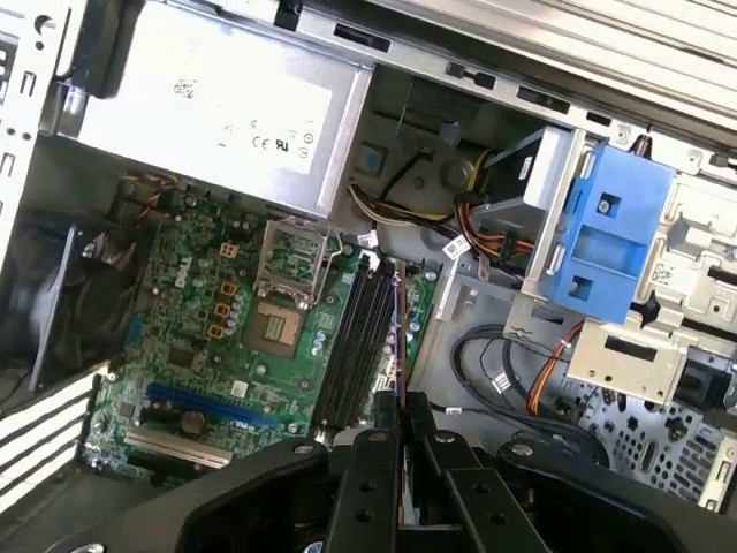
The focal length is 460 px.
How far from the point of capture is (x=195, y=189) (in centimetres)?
37.3

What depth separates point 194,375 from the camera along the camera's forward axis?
1.243 ft

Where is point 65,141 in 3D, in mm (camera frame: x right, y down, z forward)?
(-154, -71, 227)

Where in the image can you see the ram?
[397, 330]

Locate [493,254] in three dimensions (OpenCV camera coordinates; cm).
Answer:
(9.6, -2.2, 35.4)

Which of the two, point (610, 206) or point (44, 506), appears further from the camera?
point (44, 506)

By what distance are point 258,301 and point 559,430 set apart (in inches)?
10.40

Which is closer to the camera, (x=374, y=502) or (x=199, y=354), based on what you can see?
(x=374, y=502)

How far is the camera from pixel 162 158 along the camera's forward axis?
0.23m

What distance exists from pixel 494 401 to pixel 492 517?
33.7 cm

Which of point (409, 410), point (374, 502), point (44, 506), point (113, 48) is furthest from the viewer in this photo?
point (44, 506)

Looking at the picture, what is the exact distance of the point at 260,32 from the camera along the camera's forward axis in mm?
220

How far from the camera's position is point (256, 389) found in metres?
0.38

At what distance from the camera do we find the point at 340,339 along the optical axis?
375 mm

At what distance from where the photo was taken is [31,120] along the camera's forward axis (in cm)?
20.6

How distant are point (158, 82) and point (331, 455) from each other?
7.87 inches

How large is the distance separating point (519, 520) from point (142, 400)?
374 millimetres

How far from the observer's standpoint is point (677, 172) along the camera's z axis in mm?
231
